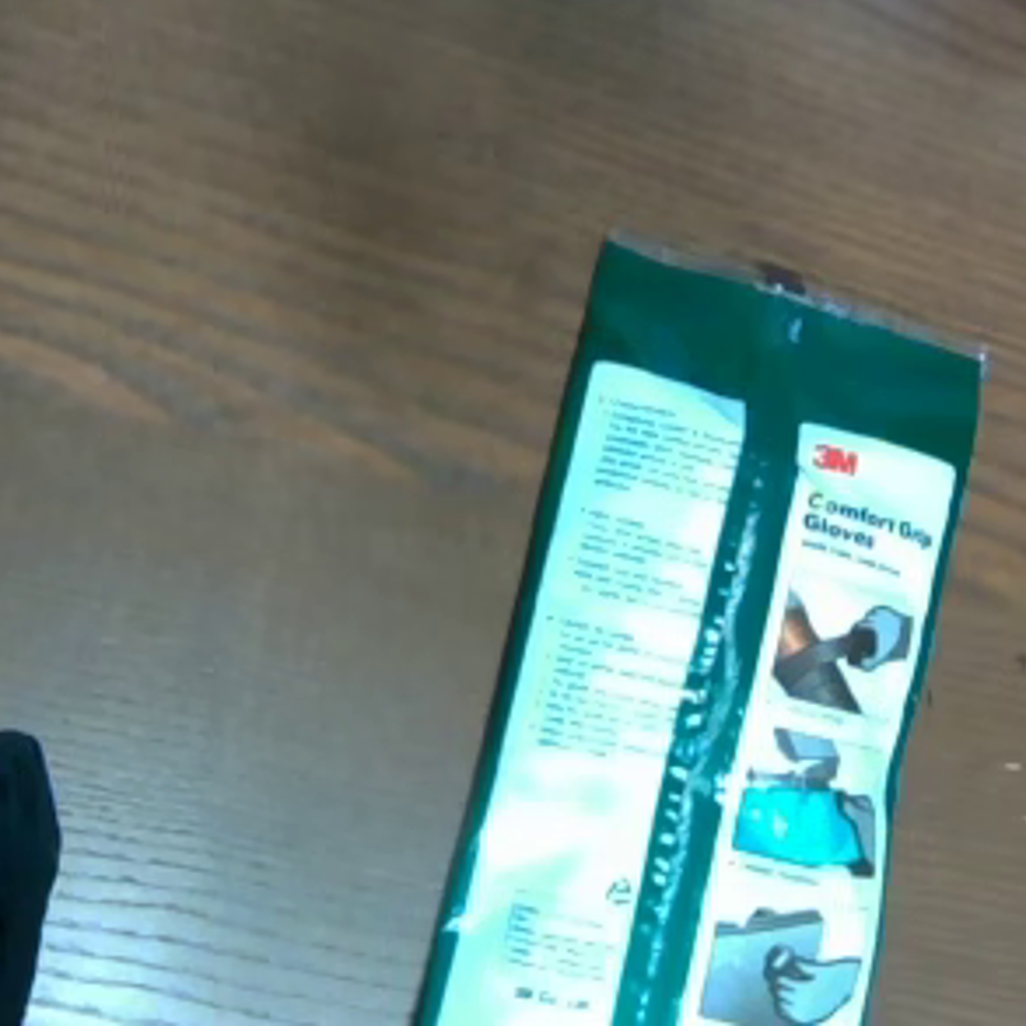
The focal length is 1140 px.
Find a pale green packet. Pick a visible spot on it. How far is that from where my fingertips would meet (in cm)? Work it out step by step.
Where the fingertips would meet: at (547, 800), depth ≈ 9.5 cm
Pale green packet: at (684, 786), depth ≈ 34.4 cm
Ahead = object depth - fingertip depth = 34.4 - 9.5 = 24.9 cm
Right of the fingertips ≈ 3.9 cm
Down from the fingertips ≈ 8.4 cm
Straight-line distance = sqrt(ahead^2 + right^2 + down^2) = sqrt(24.9^2 + 3.9^2 + 8.4^2) = 26.6 cm
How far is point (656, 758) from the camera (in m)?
0.344
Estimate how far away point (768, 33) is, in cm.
40.2
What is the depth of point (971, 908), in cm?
37.3
